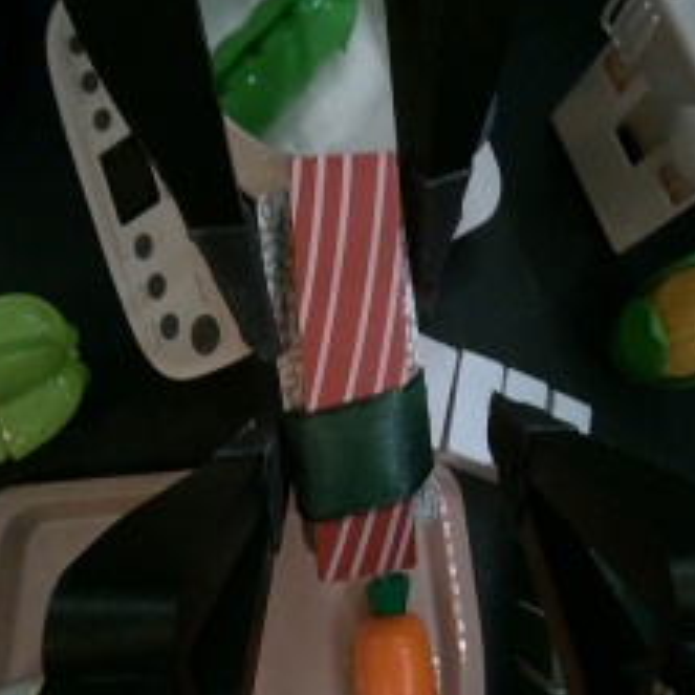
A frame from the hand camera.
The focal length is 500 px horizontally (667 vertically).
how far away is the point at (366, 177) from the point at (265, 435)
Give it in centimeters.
5.3
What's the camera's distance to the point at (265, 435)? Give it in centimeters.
12.4
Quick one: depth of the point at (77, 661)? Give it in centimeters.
7.0
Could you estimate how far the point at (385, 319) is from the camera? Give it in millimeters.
120
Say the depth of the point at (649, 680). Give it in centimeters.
7.6
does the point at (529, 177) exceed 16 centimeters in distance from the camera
yep
